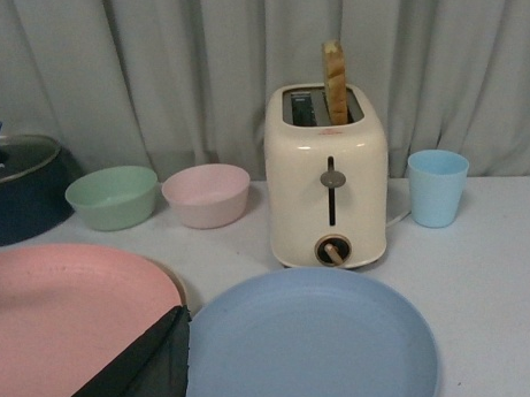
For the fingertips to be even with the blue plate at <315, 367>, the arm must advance 20 cm.
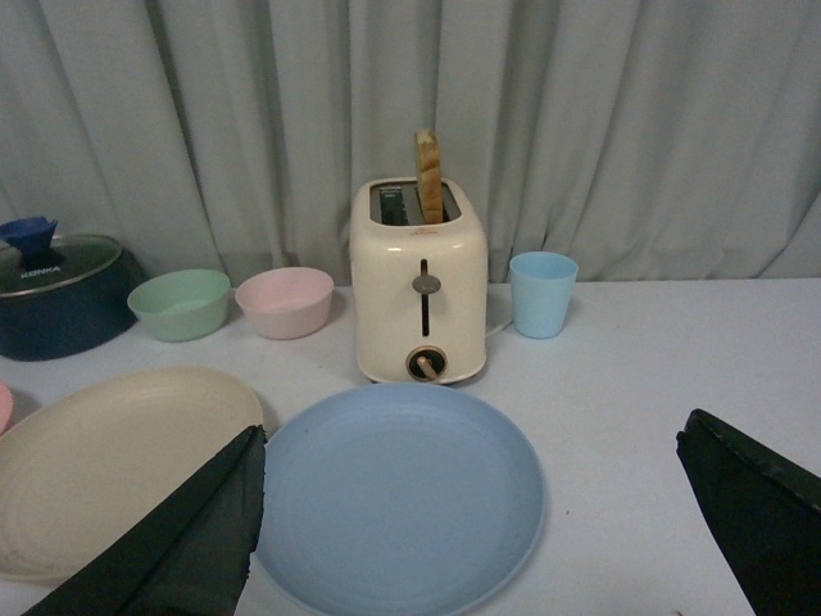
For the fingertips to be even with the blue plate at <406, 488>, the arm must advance 21 cm.
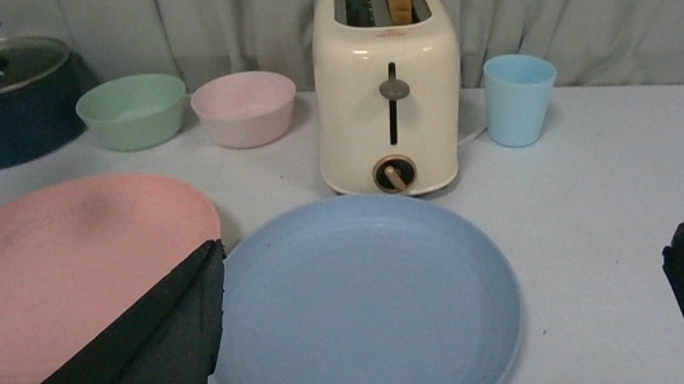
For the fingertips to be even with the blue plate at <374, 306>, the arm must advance 21 cm.
